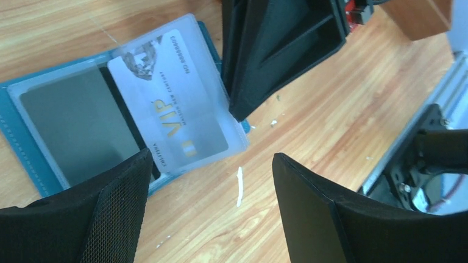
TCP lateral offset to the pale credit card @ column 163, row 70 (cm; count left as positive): 3.3
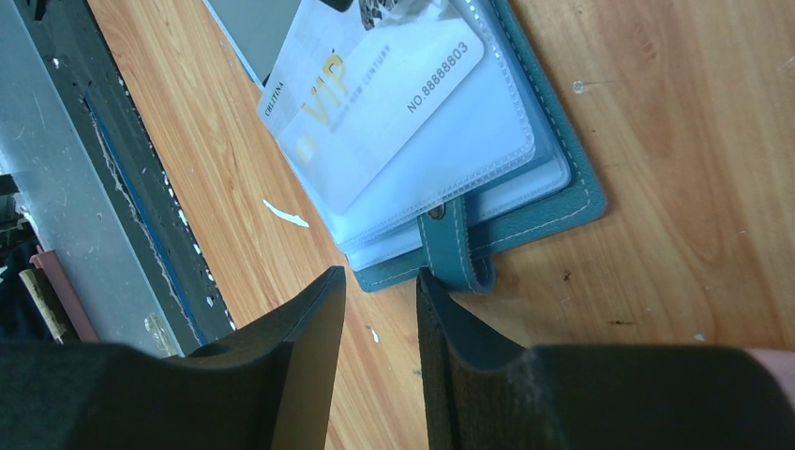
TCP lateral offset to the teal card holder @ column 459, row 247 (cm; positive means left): -2.5
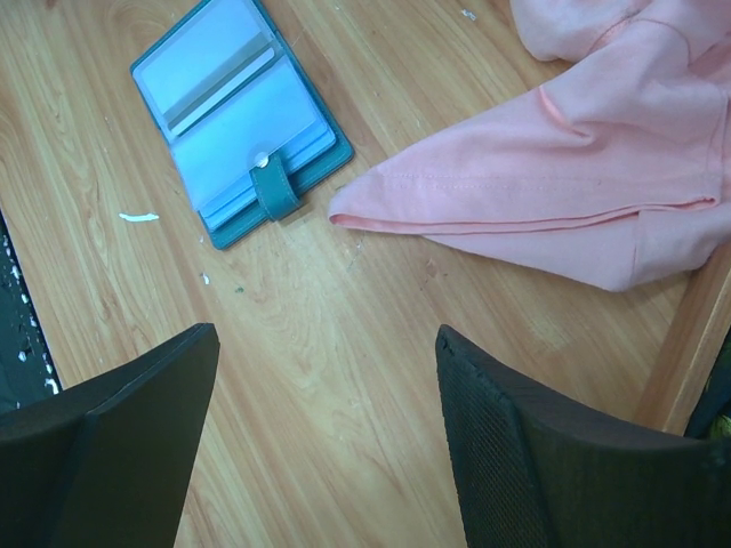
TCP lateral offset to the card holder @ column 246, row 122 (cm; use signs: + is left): 5.2
